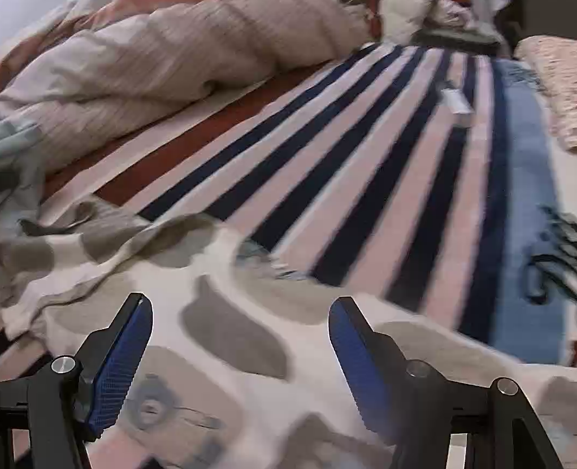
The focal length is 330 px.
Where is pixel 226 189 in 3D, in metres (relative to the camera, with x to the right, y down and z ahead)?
(-0.071, -0.052, 0.379)

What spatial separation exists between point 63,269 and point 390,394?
0.333 metres

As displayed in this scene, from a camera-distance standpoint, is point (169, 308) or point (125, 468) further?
point (169, 308)

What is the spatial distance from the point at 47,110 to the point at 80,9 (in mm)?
265

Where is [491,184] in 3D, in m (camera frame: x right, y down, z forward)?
(0.238, -0.053, 0.331)

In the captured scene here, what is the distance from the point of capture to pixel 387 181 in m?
0.359

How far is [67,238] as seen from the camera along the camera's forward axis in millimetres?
286

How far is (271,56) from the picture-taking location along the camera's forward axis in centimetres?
59.4

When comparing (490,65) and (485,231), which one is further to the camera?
(490,65)

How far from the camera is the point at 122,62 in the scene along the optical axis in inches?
17.92

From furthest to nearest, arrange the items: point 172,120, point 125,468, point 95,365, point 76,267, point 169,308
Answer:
point 172,120
point 76,267
point 169,308
point 125,468
point 95,365

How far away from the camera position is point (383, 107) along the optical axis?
1.673ft

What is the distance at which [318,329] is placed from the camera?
23.4 cm

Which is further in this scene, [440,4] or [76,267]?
[440,4]

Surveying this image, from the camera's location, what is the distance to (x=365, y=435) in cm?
17.3

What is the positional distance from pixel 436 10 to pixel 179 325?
1.647m

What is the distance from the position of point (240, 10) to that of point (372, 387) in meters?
0.623

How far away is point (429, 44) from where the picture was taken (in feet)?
4.195

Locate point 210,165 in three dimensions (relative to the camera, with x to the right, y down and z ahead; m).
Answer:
(-0.102, -0.090, 0.423)

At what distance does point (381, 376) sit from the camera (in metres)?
0.076

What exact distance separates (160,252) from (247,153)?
0.196 m

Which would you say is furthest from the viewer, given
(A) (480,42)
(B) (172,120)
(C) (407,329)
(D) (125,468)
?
(A) (480,42)

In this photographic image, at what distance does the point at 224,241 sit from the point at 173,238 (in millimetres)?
54
